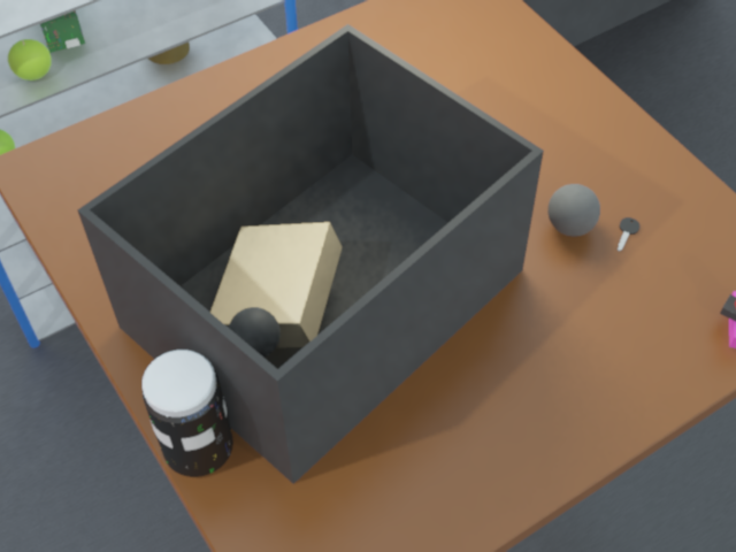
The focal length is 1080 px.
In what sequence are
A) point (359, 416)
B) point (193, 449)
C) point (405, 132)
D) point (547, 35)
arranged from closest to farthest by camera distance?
point (193, 449)
point (359, 416)
point (405, 132)
point (547, 35)

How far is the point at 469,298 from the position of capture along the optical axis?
1.262m

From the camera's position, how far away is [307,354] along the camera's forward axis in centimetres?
101.9

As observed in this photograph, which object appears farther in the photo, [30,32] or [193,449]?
[30,32]

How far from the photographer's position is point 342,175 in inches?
56.74

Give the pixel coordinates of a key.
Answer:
(628, 229)

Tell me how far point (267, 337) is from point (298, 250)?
0.145 metres

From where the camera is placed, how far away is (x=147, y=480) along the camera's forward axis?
2190 millimetres

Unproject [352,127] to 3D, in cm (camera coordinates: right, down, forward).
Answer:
(-2.0, -19.6, 141.8)

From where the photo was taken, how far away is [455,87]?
5.060 feet

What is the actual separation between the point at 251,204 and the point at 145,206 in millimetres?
184

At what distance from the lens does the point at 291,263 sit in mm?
1247

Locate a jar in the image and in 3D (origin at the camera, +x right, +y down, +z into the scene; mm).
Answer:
(188, 413), at (-178, 136, 1076)

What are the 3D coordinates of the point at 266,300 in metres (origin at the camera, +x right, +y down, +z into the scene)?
(-0.115, 0.028, 1.222)

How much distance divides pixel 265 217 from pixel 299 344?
235mm

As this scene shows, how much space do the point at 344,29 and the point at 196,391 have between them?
483mm

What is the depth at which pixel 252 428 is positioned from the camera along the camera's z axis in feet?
3.805

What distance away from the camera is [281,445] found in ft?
3.683

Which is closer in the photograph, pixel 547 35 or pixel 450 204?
pixel 450 204

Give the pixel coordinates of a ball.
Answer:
[257, 329]
